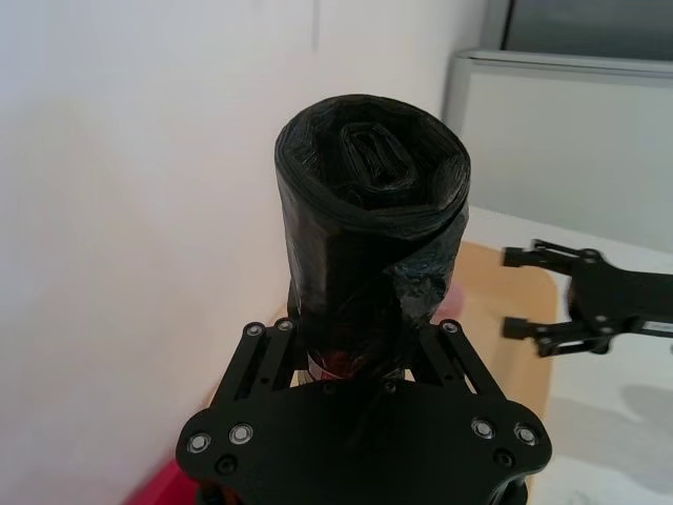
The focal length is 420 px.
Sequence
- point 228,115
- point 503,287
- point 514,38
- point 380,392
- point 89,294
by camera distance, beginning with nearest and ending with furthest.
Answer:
1. point 380,392
2. point 89,294
3. point 228,115
4. point 503,287
5. point 514,38

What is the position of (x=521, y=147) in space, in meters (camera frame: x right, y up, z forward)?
(0.326, 0.187, 0.724)

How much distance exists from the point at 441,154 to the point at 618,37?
0.918m

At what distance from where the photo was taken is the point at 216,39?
264mm

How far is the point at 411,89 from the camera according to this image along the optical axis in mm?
600

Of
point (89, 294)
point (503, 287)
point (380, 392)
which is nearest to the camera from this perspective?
point (380, 392)

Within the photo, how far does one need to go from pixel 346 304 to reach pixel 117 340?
0.211 m

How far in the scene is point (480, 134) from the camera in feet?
2.447

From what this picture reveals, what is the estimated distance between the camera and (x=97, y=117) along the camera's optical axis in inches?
8.23

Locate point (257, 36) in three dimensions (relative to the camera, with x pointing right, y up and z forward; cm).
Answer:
(-5.6, 15.7, 29.6)

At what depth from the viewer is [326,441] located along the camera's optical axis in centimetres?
10.0

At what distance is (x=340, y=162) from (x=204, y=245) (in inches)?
9.11

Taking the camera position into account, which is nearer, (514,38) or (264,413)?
(264,413)

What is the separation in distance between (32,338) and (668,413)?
0.535 metres

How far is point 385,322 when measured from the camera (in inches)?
4.32

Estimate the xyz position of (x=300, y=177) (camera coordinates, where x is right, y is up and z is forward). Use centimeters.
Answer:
(-0.8, 1.7, 8.9)

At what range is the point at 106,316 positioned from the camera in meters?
0.246

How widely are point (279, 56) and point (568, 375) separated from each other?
0.432 m

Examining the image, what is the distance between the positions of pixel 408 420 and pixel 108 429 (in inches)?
9.66

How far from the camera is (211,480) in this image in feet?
0.301

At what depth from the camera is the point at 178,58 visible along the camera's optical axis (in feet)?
0.795

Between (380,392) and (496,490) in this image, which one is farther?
(380,392)

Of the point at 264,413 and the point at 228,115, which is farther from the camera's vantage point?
the point at 228,115
